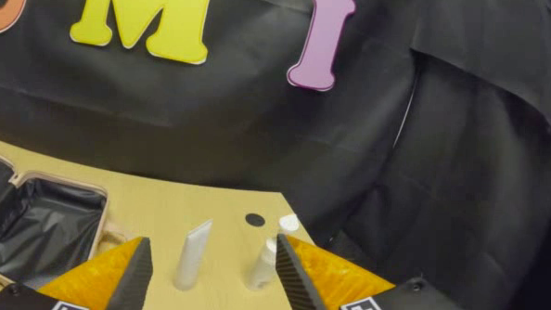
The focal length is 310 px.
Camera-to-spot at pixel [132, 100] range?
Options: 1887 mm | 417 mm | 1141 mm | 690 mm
690 mm
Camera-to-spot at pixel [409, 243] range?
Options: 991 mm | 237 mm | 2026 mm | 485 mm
991 mm
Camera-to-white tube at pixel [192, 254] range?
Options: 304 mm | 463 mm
463 mm
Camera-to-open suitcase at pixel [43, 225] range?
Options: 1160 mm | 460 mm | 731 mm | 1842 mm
460 mm
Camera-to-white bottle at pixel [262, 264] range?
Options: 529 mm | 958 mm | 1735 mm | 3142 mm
529 mm
